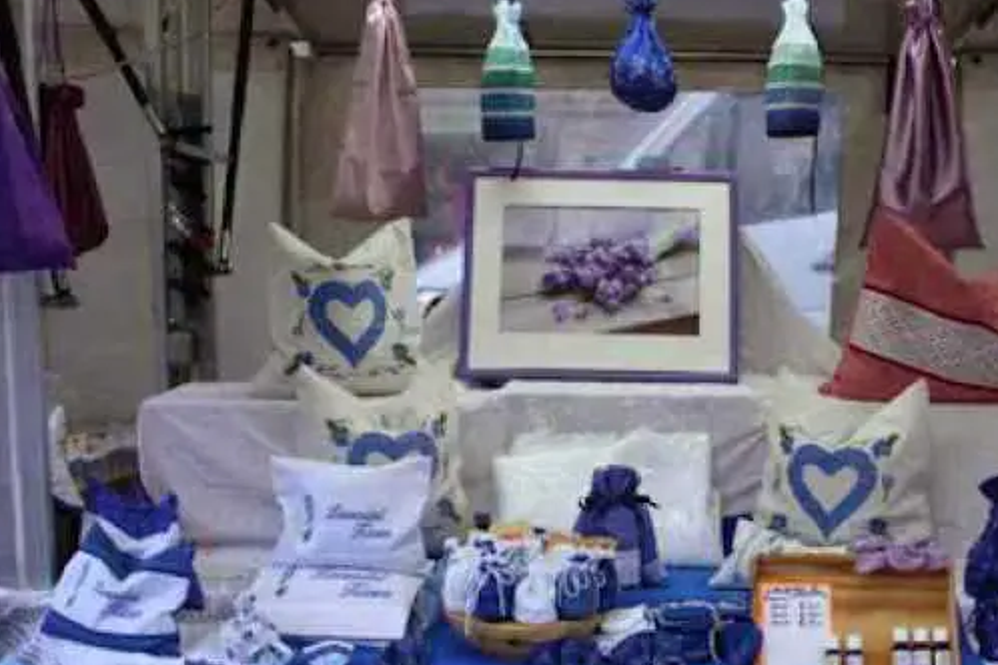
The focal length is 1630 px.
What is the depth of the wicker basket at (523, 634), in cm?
313.5
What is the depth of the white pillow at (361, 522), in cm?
348.2
